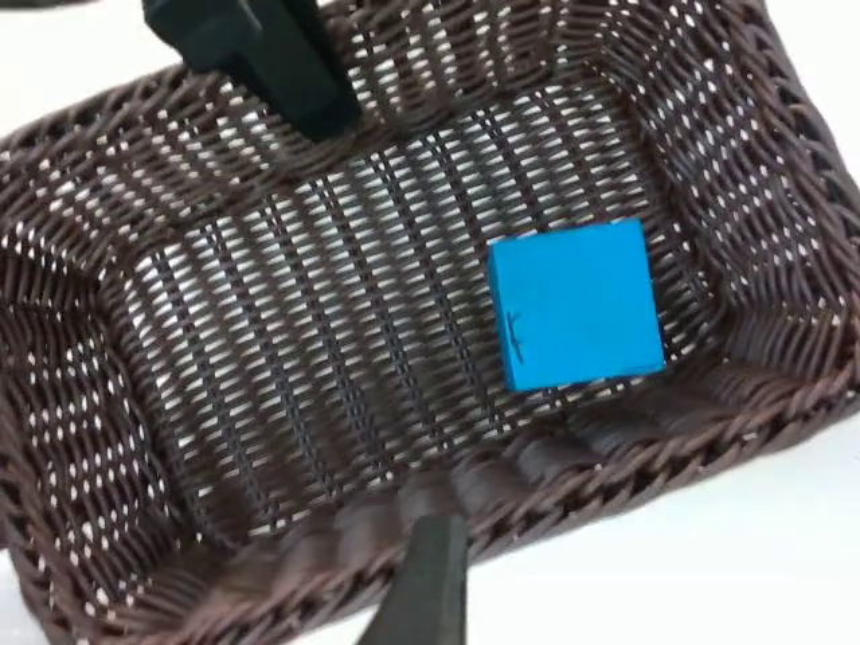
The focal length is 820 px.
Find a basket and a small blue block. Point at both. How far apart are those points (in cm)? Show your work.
Basket: at (251, 363), depth ≈ 39.2 cm
Small blue block: at (581, 278), depth ≈ 35.8 cm
Offset in the image plane ≈ 15.6 cm
Depth offset = 39.2 − 35.8 = 3.4 cm
Straight-line distance = √(offset in the image plane² + depth offset²) = √(15.6² + 3.4²) = 16.0 cm
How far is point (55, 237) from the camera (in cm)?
35.1
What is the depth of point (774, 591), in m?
0.364
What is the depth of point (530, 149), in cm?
40.1
